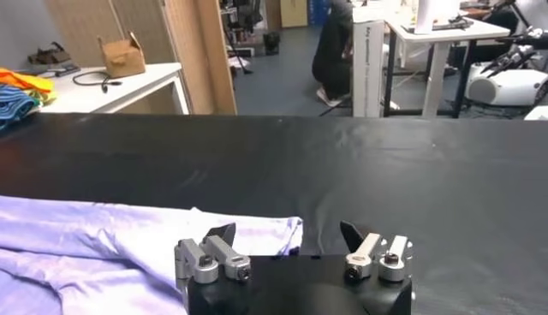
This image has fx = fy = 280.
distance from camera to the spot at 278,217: 0.35 m.
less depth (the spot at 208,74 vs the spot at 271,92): The spot at 208,74.
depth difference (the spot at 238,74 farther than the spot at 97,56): 1.92 m.
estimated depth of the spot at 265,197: 0.39 m.
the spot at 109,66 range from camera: 1.14 m.
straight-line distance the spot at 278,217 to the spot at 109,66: 1.14 m.
